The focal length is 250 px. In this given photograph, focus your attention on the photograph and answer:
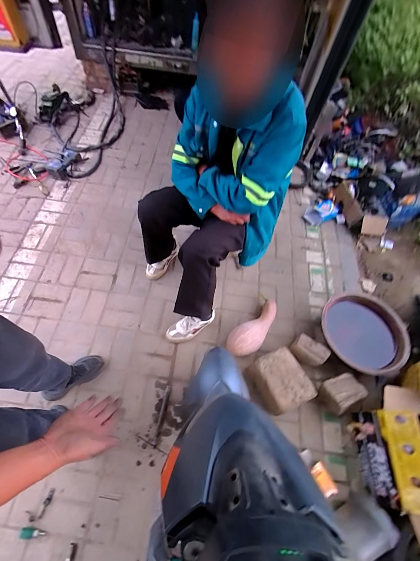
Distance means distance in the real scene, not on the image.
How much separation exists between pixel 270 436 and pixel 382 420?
2.711 ft

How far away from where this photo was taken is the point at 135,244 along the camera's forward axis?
1.446m

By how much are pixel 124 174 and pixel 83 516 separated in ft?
5.868

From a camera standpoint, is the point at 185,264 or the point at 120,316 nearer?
the point at 185,264

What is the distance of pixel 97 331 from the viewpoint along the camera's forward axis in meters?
1.184

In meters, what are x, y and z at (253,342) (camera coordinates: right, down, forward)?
(0.183, 0.287, 1.141)

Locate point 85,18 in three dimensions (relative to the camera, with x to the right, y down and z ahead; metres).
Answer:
(-0.803, -1.629, 1.663)

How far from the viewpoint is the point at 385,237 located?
5.818 feet

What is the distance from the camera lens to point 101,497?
868 mm

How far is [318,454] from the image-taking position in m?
1.056

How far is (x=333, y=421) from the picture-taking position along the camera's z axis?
1136 millimetres

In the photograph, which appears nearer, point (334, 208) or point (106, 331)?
point (106, 331)

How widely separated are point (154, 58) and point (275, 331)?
1.877m

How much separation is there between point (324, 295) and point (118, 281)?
112.5 cm

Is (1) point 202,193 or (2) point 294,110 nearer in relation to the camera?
(2) point 294,110

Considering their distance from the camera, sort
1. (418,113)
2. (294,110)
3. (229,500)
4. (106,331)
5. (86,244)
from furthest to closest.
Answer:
(418,113)
(86,244)
(106,331)
(294,110)
(229,500)

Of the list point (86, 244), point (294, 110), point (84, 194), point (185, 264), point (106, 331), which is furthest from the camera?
point (84, 194)

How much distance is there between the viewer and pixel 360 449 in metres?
1.043

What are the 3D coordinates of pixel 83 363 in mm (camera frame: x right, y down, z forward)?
(-568, 376, 1051)

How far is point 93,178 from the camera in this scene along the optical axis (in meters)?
1.629

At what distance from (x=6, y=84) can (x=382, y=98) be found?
2592 millimetres

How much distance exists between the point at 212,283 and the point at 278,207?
42.7 cm

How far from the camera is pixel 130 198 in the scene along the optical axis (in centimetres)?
163.1
